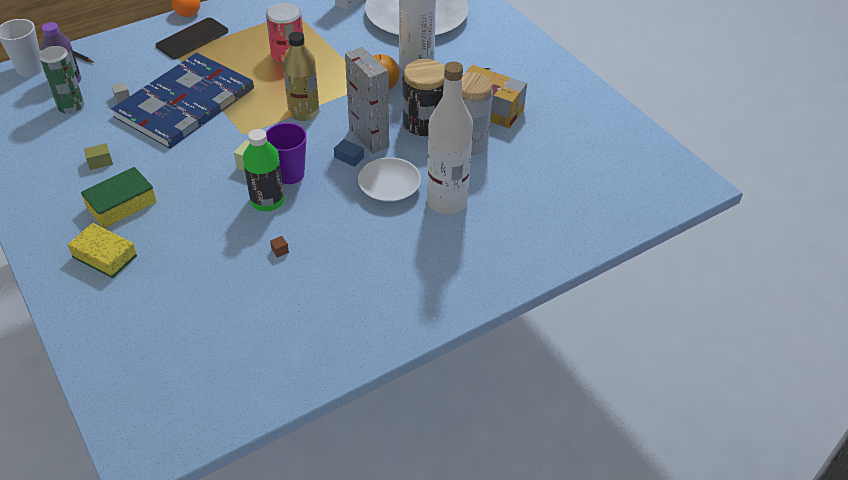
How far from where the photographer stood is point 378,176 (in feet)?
5.599

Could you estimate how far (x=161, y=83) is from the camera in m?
1.862

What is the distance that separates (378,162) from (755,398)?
115.8cm

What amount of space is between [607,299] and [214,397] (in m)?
1.319

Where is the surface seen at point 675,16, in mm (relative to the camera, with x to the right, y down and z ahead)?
(932, -828, 3335)

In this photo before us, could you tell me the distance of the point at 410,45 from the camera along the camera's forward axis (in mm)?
1880

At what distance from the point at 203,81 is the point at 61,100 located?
11.01 inches

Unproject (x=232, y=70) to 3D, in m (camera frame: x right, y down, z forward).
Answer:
(-0.403, -0.357, 1.896)

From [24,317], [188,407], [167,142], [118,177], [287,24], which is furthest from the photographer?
[24,317]

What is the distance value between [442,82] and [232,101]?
17.73 inches

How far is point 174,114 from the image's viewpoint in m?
1.795

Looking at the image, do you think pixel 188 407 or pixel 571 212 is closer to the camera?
pixel 188 407

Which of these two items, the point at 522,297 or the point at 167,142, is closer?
the point at 522,297

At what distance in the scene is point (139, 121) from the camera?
1.779 m

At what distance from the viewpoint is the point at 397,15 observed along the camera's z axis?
6.810 feet

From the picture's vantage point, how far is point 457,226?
162.8 centimetres

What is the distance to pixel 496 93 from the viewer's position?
1782 mm

